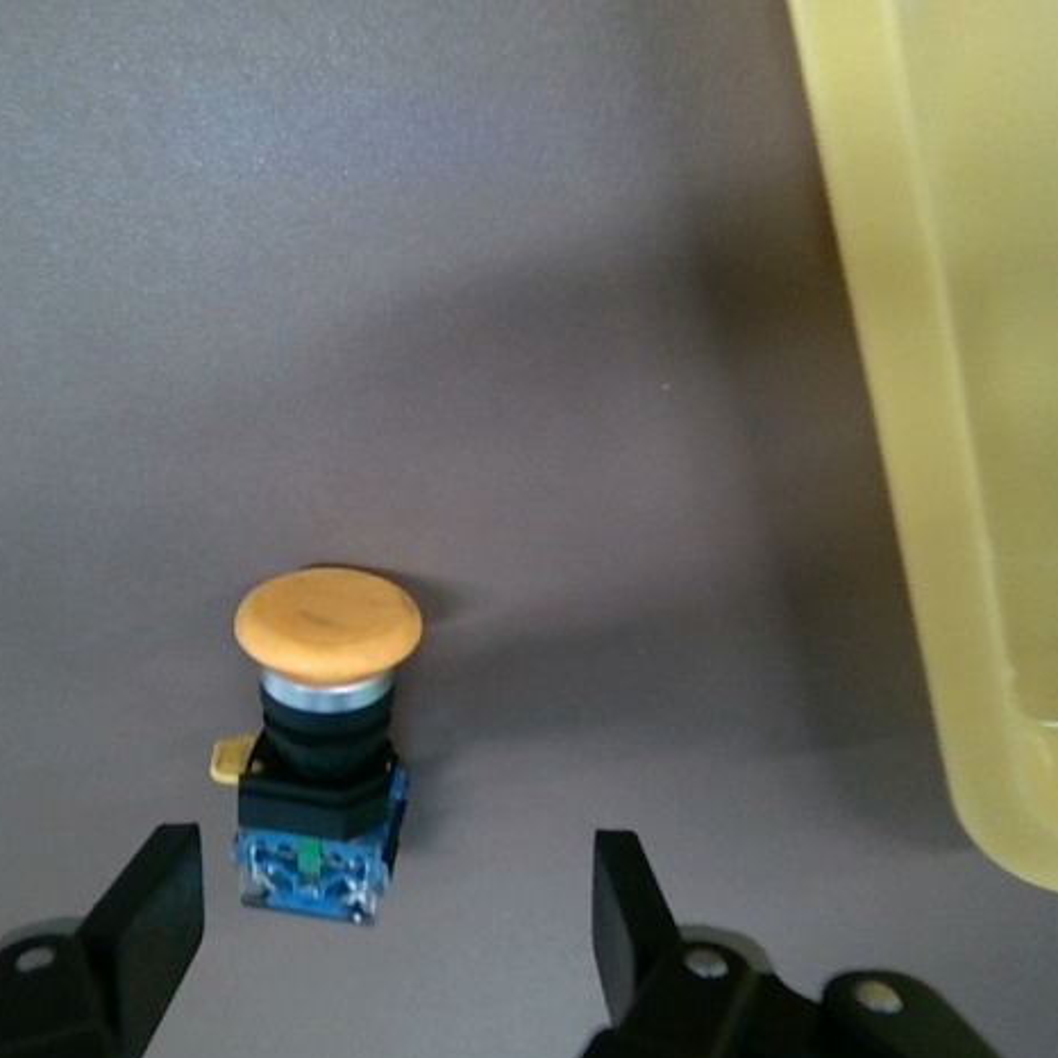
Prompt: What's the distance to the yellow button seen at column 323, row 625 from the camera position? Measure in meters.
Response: Roughly 0.17 meters from the viewpoint.

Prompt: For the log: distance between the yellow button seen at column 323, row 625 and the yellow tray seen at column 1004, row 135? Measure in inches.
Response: 6 inches or so.

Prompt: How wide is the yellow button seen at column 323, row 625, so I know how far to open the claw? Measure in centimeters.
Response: Around 4 centimeters across.

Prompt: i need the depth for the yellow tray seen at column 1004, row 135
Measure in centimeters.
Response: Around 16 centimeters.

